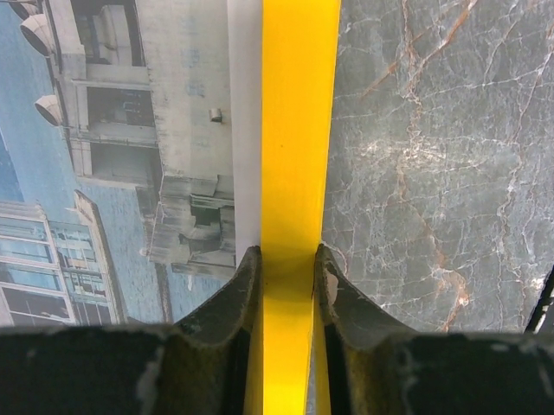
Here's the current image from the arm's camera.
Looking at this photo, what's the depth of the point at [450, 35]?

153 millimeters

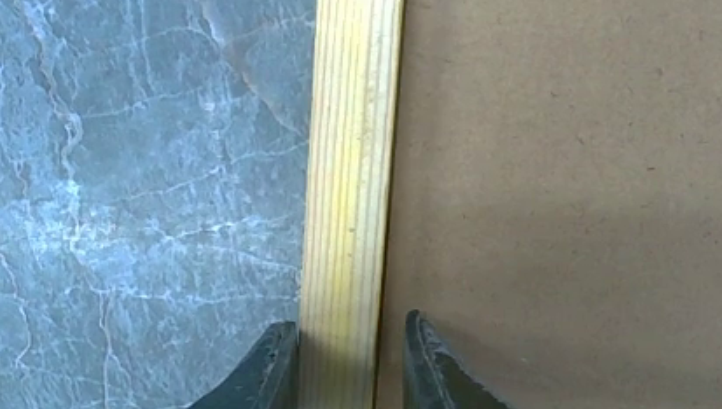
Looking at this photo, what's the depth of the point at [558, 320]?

150 millimeters

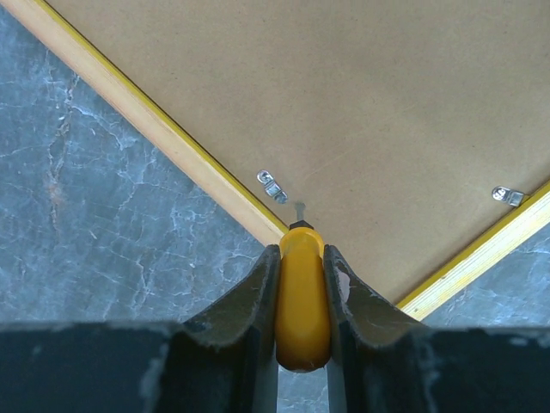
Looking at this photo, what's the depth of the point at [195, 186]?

244 millimeters

